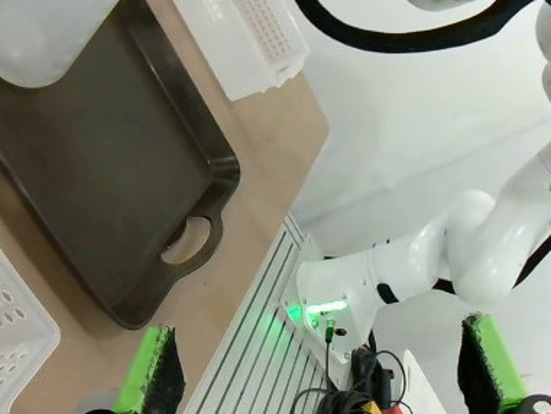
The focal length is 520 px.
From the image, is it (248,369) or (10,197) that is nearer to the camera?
(10,197)

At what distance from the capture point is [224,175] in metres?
0.596

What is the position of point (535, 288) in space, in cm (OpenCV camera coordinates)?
(84.5, 27.7, 155.6)

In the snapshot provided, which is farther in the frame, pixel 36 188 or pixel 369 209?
pixel 369 209

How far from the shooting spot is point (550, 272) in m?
1.520

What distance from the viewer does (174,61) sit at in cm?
55.5

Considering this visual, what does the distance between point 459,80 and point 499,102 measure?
0.501ft

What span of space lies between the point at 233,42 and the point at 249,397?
545 millimetres

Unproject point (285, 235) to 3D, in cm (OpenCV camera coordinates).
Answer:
(2.1, 6.0, 110.8)

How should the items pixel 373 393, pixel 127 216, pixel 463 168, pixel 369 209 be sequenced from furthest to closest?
pixel 369 209, pixel 463 168, pixel 373 393, pixel 127 216

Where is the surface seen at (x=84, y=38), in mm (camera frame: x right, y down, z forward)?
(-149, -128, 372)

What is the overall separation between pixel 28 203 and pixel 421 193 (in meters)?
1.589

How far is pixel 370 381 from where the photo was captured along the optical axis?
3.922 feet

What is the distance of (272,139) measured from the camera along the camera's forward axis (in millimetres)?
788

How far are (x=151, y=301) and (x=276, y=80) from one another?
14.97 inches

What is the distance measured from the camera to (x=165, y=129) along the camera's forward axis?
21.42 inches

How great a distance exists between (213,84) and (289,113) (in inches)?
9.37

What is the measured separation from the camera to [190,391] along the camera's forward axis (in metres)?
0.447

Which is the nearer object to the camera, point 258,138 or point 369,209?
point 258,138

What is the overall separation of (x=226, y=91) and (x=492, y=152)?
48.68 inches

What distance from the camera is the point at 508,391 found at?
0.320 ft

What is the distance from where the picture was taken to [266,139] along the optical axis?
775 mm

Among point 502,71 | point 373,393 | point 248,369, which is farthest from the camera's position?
point 502,71
